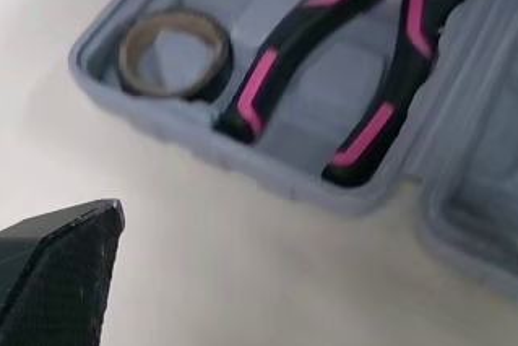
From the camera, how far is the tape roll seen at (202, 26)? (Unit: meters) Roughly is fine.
0.24 meters.

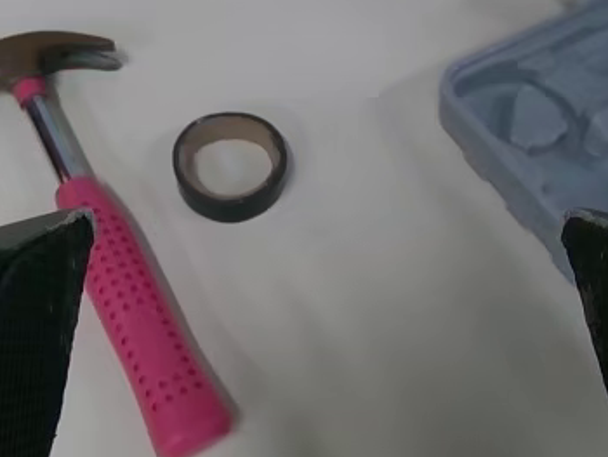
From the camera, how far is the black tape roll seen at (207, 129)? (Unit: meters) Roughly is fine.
0.26 meters.

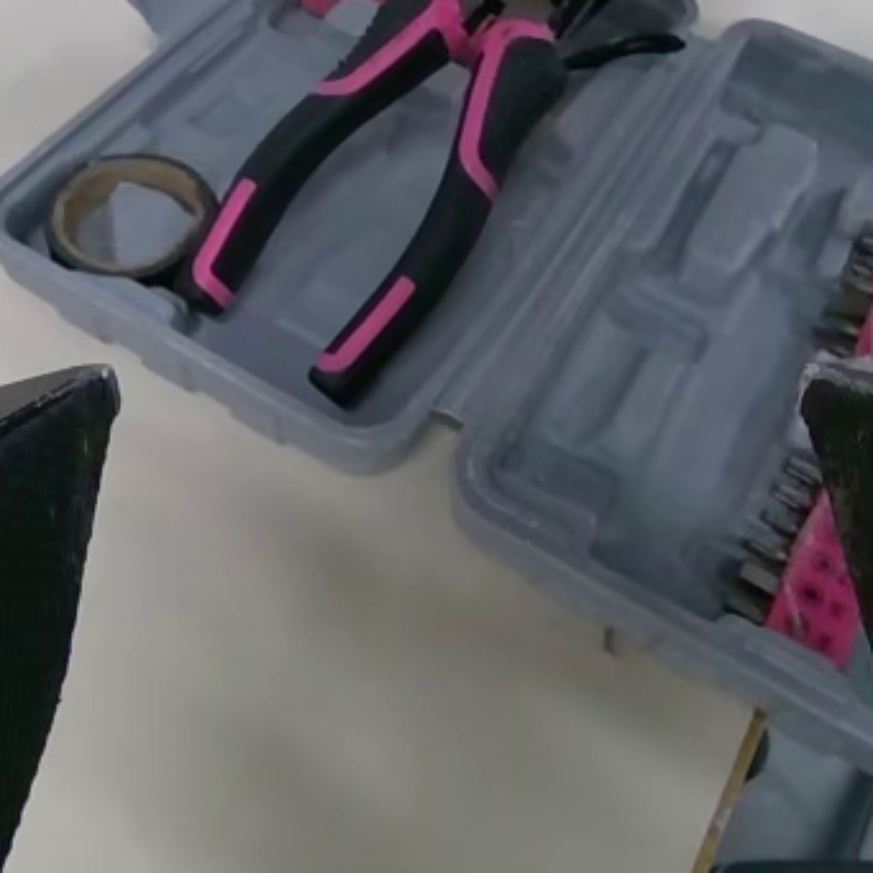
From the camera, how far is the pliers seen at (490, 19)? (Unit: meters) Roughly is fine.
0.25 meters.

